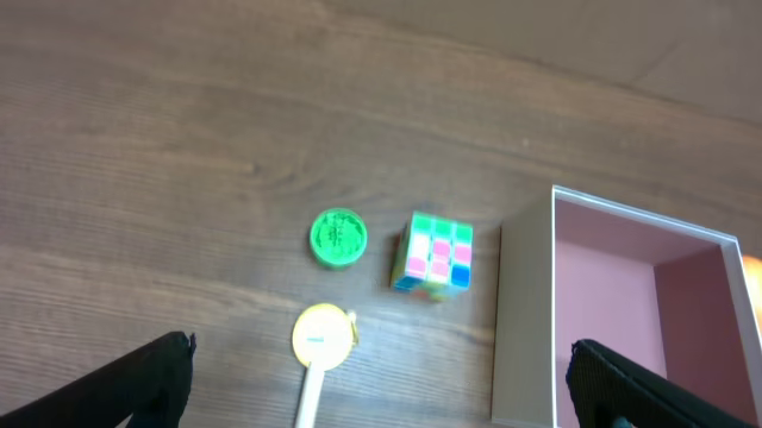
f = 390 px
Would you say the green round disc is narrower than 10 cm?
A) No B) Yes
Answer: B
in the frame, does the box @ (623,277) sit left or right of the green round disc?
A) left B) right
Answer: B
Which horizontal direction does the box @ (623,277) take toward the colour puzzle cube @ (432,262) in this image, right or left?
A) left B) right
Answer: A
